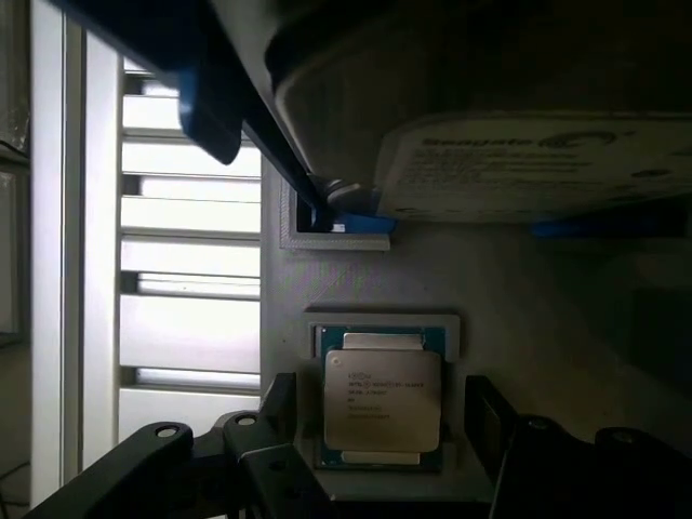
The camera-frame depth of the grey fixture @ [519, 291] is 6.4 inches.
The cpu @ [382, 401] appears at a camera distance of 6.0 inches.
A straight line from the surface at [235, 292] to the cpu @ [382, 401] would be 2.8 inches long.
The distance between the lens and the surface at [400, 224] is 6.4 inches.
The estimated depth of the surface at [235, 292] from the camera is 6.8 inches.
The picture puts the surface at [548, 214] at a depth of 5.0 inches.
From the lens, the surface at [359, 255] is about 6.4 inches away.
